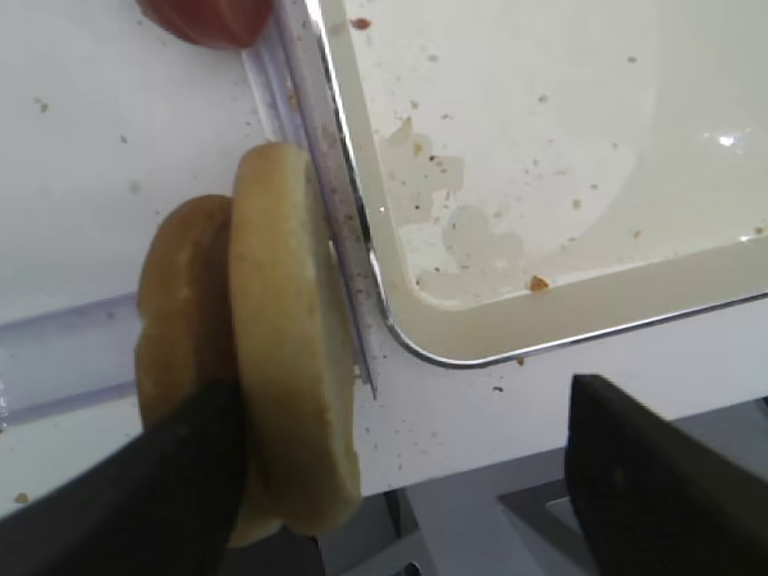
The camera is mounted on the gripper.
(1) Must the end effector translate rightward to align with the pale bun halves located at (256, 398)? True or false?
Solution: False.
